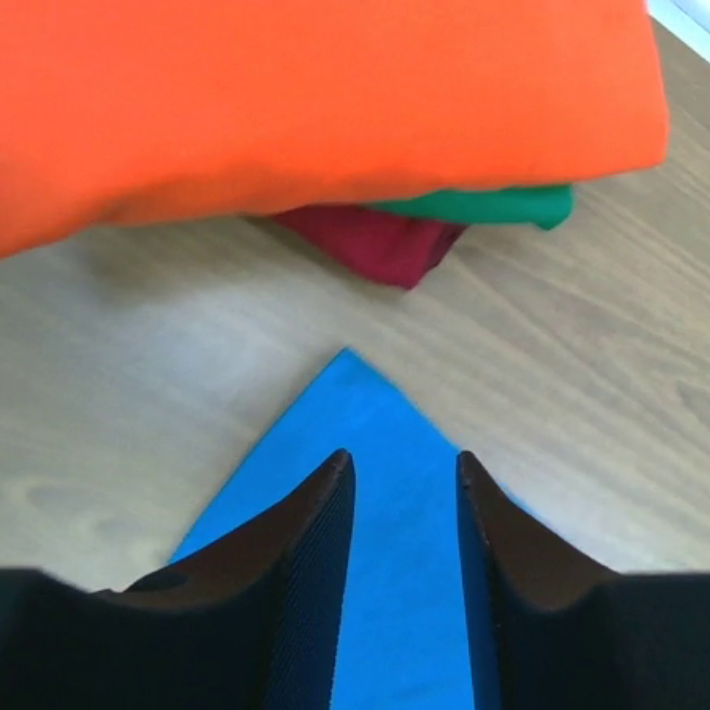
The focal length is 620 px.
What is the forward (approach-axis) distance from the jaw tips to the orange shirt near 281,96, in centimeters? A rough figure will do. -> Looks like 8 centimeters.
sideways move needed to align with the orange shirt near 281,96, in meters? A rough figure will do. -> Looks like 0.03 meters to the left.
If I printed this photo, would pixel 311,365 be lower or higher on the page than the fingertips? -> Pixel 311,365 is higher in the photo.
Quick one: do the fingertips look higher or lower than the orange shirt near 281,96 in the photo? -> The fingertips are lower in the photo.
